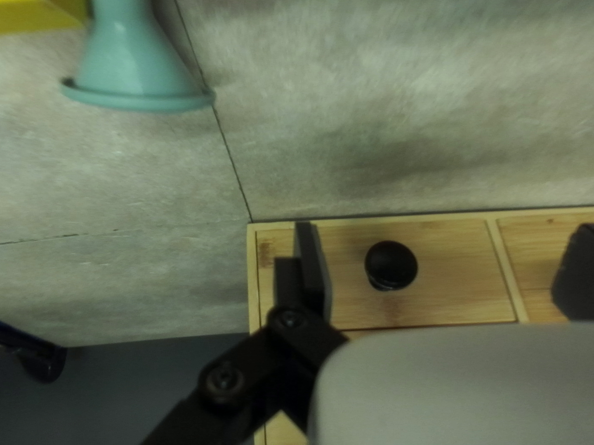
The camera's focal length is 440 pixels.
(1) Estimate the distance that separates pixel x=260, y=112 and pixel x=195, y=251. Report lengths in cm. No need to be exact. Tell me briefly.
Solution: The estimated distance from pixel x=195, y=251 to pixel x=260, y=112 is 16 cm.
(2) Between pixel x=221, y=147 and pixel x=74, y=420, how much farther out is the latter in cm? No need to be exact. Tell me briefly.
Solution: Relative to pixel x=221, y=147, pixel x=74, y=420 is further back by 34 cm.
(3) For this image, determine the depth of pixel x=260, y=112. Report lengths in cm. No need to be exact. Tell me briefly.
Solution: From the lens, pixel x=260, y=112 is about 21 cm away.
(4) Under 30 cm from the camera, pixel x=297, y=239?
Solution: yes
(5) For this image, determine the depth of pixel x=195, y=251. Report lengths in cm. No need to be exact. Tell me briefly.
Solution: The image puts pixel x=195, y=251 at a depth of 34 cm.
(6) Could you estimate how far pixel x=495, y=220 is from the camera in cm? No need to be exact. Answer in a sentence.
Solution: The distance from the camera to pixel x=495, y=220 comes out to 31 cm.
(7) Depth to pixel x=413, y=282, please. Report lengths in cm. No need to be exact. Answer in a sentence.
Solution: In this image, the depth of pixel x=413, y=282 is roughly 28 cm.
